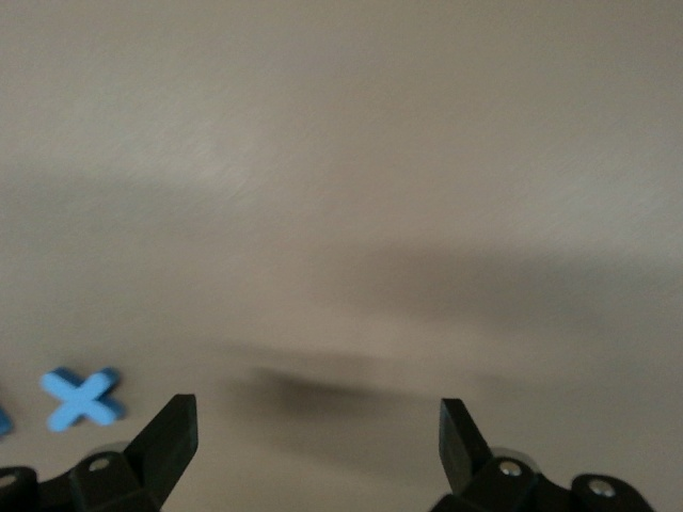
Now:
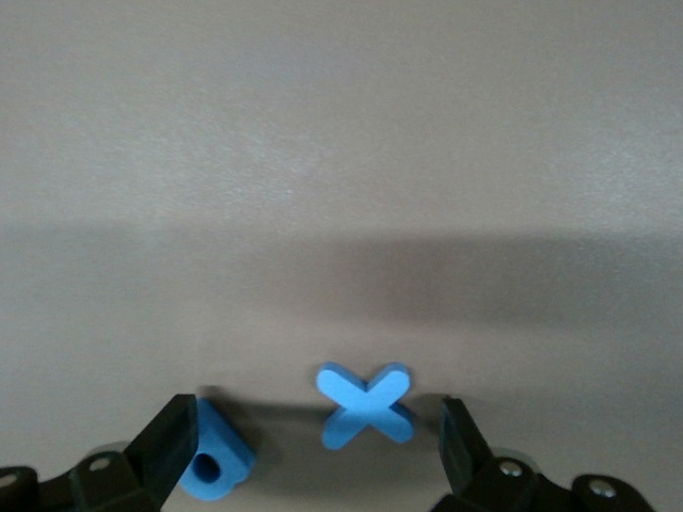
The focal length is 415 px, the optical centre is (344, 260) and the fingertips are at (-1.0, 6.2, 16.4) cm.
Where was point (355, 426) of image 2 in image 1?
[71, 413]
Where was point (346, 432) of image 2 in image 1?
[64, 418]
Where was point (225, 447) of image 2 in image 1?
out of view
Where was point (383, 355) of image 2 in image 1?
[100, 361]
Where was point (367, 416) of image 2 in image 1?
[79, 406]
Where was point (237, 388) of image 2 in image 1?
out of view
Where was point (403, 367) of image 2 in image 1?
[113, 370]
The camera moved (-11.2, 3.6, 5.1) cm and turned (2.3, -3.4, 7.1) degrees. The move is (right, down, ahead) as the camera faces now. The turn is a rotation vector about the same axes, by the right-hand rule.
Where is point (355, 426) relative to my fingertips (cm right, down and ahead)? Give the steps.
Same point in image 1: (71, 413)
Lens distortion: small
Without the rotation = (71, 413) rotated by (-2.3, 3.4, -7.1) degrees = (122, 457)
Shift in x = 122 − 355 = -233 px
Pixels from centre = 122 − 344 = -222 px
Depth = (focal length × move right − pixels from centre × move ahead) / shift = (415 × (-11.2) − (-222) × 5.1) / (-233) = (-4648 − (-1132.2)) / (-233) = -3515.8 / (-233) = 15.1 cm
Right of the camera = (x − centre x) × depth / focal length = (355 − 344) × 15.1 / 415 = 0.4 cm
Down from the camera = (y − centre y) × depth / focal length = (426 − 260) × 15.1 / 415 = 6.0 cm
Offset = (right, down, depth) − fingertips = (0.4, 6.0, 15.1) − (-1.0, 6.2, 16.4) = (1.4, -0.2, -1.3) cm
Between the fingers? yes
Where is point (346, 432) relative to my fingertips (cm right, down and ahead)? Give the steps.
Same point in image 1: (64, 418)
Lens distortion: small
Without the rotation = (64, 418) rotated by (-2.3, 3.4, -7.1) degrees = (116, 463)
Shift in x = 116 − 346 = -230 px
Pixels from centre = 116 − 344 = -228 px
Depth = (focal length × move right − pixels from centre × move ahead) / shift = (415 × (-11.2) − (-228) × 5.1) / (-230) = (-4648 − (-1162.8)) / (-230) = -3485.2 / (-230) = 15.2 cm
Right of the camera = (x − centre x) × depth / focal length = (346 − 344) × 15.2 / 415 = 0.1 cm
Down from the camera = (y − centre y) × depth / focal length = (432 − 260) × 15.2 / 415 = 6.3 cm
Offset = (right, down, depth) − fingertips = (0.1, 6.3, 15.2) − (-1.0, 6.2, 16.4) = (1.1, 0.1, -1.2) cm
Between the fingers? yes
